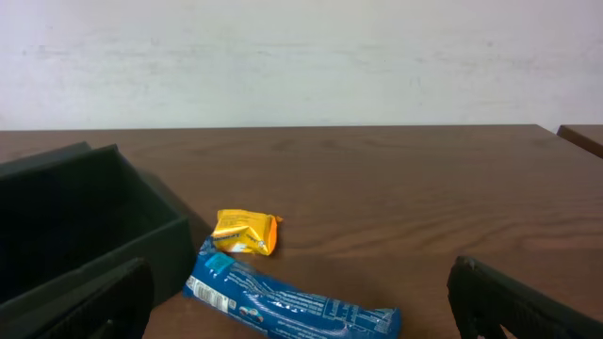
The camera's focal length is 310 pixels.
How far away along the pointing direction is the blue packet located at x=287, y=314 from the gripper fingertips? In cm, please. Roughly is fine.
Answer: 9 cm
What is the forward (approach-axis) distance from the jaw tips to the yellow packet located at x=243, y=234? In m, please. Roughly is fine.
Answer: 0.18 m
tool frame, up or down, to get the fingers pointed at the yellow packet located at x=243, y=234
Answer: down
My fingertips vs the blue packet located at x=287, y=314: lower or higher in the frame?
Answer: higher
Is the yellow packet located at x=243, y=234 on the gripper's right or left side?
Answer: left
